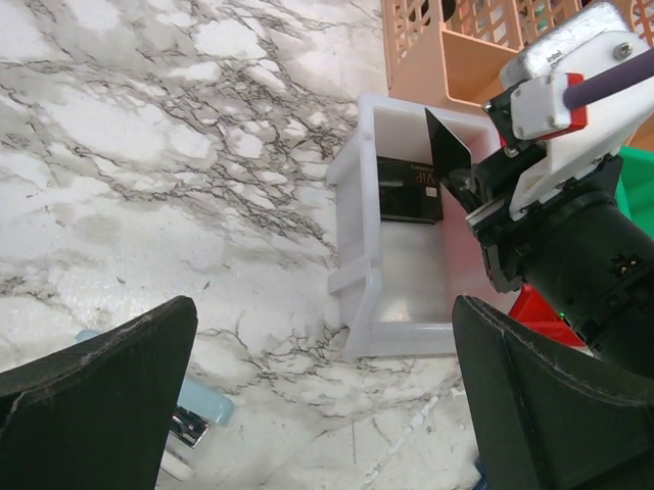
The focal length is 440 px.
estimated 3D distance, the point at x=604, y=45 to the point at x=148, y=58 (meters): 0.320
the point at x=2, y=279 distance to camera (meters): 0.281
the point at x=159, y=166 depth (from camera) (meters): 0.331
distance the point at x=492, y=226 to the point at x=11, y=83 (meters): 0.330
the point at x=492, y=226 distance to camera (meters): 0.209
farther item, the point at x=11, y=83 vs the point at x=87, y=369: point at x=11, y=83
